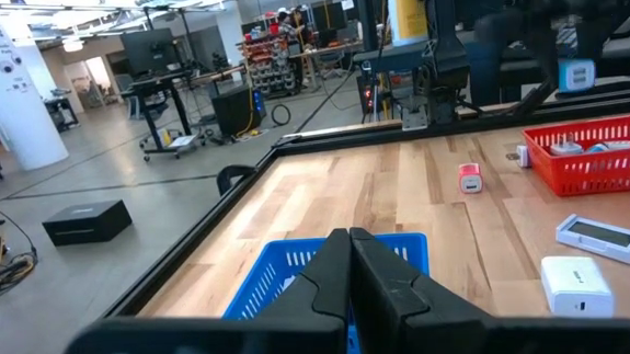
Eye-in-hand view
Q: I'd like the distance from the camera to the point at (456,114).
A: Estimated at 70 cm.
Q: Give me the range from the camera to the point at (23,221).
A: Maybe 325 cm.
Q: Need depth of the point at (571,96) from the camera.
A: 70 cm, roughly.
Q: Need to know the nearer one: the point at (563,56) or the point at (134,54).
A: It's the point at (563,56).
Q: what depth is the point at (86,195) at
A: The camera is 357 cm from the point at (86,195).
Q: What's the camera depth reading for the point at (95,3)?
A: Around 458 cm.
Q: distance from the point at (563,56) to the point at (571,96)?
A: Around 35 cm, point to point.
